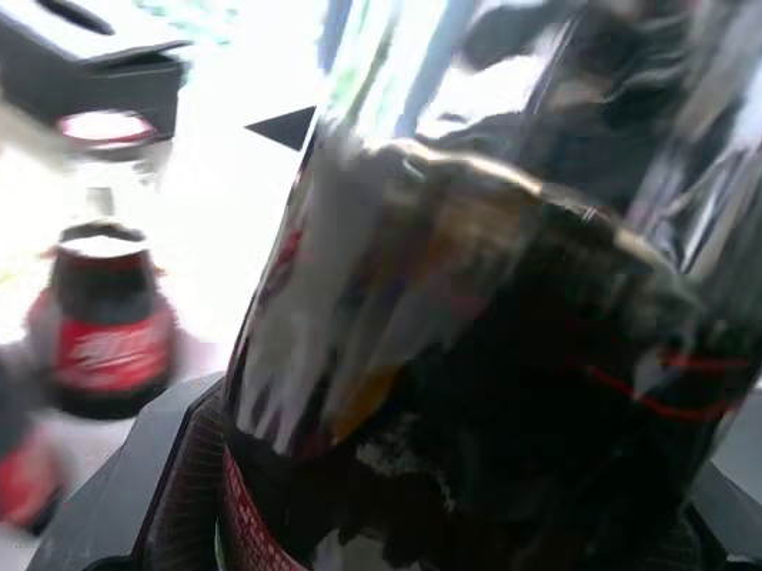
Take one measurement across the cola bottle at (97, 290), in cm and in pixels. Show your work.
Real size ≈ 12.4 cm
Endpoints: (78, 115), (111, 419)
Size in pixels = √((111 − 78)² + (419 − 115)²) = 306 px
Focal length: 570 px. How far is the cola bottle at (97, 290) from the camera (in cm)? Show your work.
Depth = focal length × real size / size in pixels = 570 × 12.4 / 306 = 23.1 cm
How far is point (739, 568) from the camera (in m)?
0.058
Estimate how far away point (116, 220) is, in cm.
21.6
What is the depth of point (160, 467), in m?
0.066
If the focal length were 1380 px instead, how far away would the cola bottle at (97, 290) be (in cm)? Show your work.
Depth = focal length × real size / size in pixels = 1380 × 12.4 / 306 = 55.9 cm
